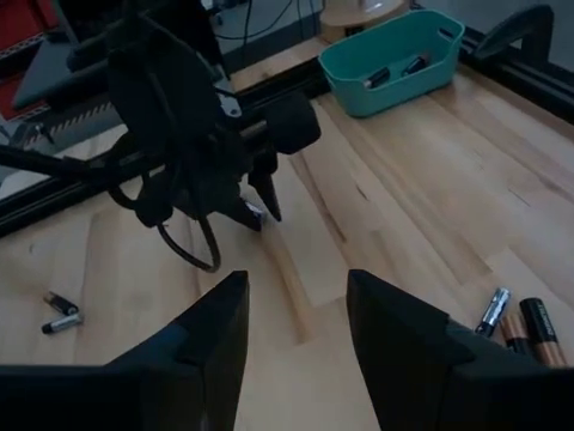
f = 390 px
For this image, is the camera closer to the point at (175, 111) or not, when compared with the point at (258, 404)? (yes/no)
Yes.
Camera-to-point at (93, 220) range? Tell me briefly.
Approximately 50 centimetres.
Tell me the distance from the camera to the point at (292, 363). Tell me briefly.
Looks like 30 centimetres.
Find the real distance, not the image one, between the point at (481, 113) and the point at (291, 132). Tell me briefly.
Roughly 24 centimetres.
In this picture, how far from the camera is the point at (291, 132)? Tell me briefly.
32 centimetres from the camera.
Which of the point at (46, 42) or the point at (481, 113) is the shorter distance from the camera? Tell me briefly.
Should be the point at (481, 113).
How far apart, point to point, are the point at (292, 363) and the point at (258, 404)? Tell me briefly.
About 4 centimetres, straight-line.
